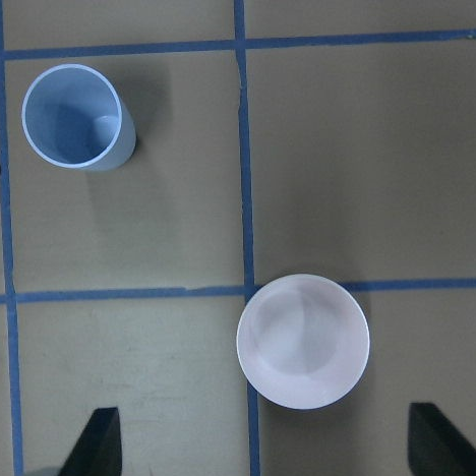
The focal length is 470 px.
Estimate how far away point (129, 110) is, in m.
0.462
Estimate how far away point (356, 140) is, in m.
0.456
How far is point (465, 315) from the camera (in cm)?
45.7
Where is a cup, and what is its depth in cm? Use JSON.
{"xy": [77, 124], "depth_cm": 44.1}
